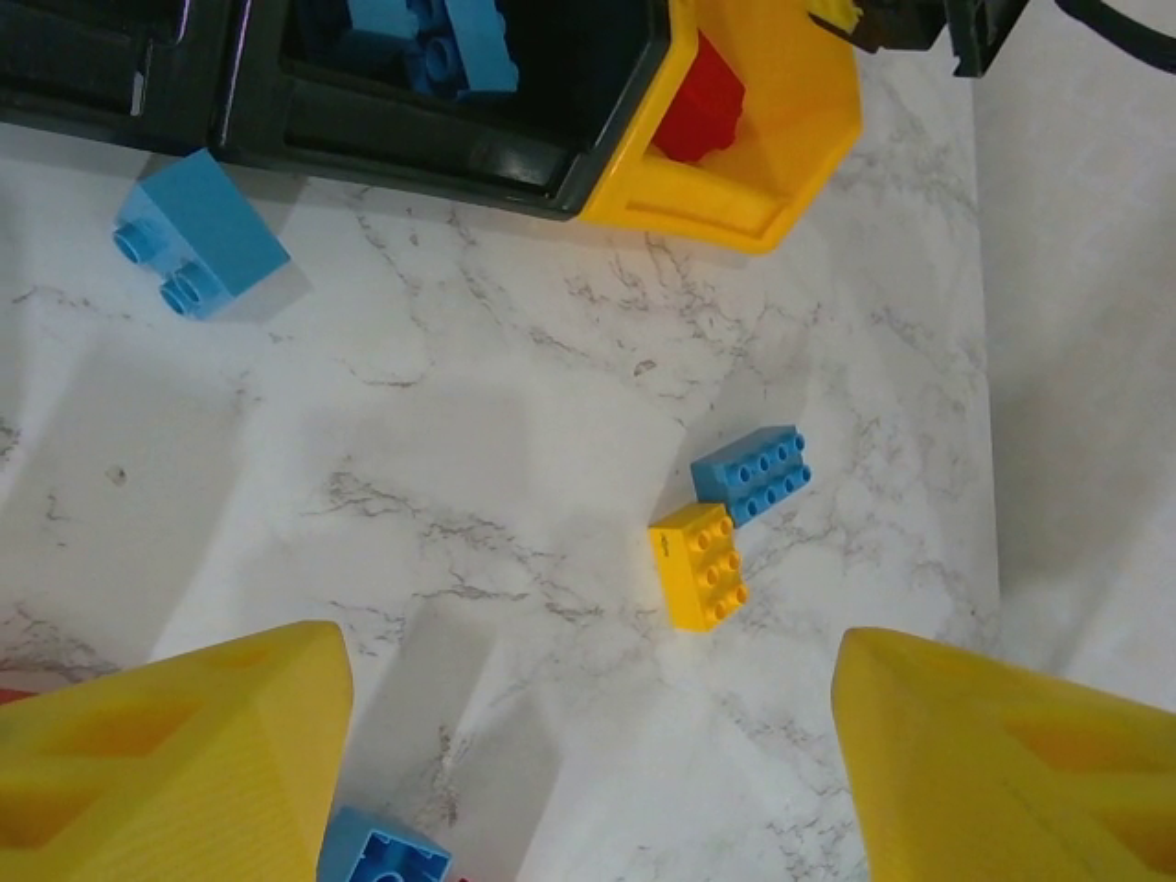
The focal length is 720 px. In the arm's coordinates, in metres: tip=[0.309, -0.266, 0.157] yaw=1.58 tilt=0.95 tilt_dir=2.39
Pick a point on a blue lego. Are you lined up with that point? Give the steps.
Blue lego: pixel (752, 471)
Spot straight below the gripper: (236, 580)
Error right in the picture ≈ 0.212 m
Error up in the picture ≈ 0.041 m
Picture right, in the arm's axes = (cos(yaw), sin(yaw)) = (cos(1.58), sin(1.58)) = (-0.009, 1.000)
Picture up, in the arm's axes = (-sin(yaw), cos(yaw)) = (-1.000, -0.009)
Move = error right · picture right + error up · picture up = 0.212 · (-0.009, 1.000) + 0.041 · (-1.000, -0.009) = (-0.043, 0.212) m
Target = tip + move = (0.309, -0.266) + (-0.043, 0.212) = (0.266, -0.054) m
Length of the move = √((-0.043)² + 0.212²) = 0.216 m
Lined up (within 0.02 m)? 0.216 ≥ 0.02, so no
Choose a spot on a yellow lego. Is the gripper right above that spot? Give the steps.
Yellow lego: pixel (701, 566)
Spot straight below the gripper: (236, 580)
Error right in the picture ≈ 0.179 m
Error up in the picture ≈ -0.001 m
Picture right, in the arm's axes = (cos(yaw), sin(yaw)) = (cos(1.58), sin(1.58)) = (-0.009, 1.000)
Picture up, in the arm's axes = (-sin(yaw), cos(yaw)) = (-1.000, -0.009)
Move = error right · picture right + error up · picture up = 0.179 · (-0.009, 1.000) + (-0.001) · (-1.000, -0.009) = (-0.001, 0.179) m
Target = tip + move = (0.309, -0.266) + (-0.001, 0.179) = (0.308, -0.087) m
Length of the move = √((-0.001)² + 0.179²) = 0.179 m
Lined up (within 0.02 m)? 0.179 ≥ 0.02, so no
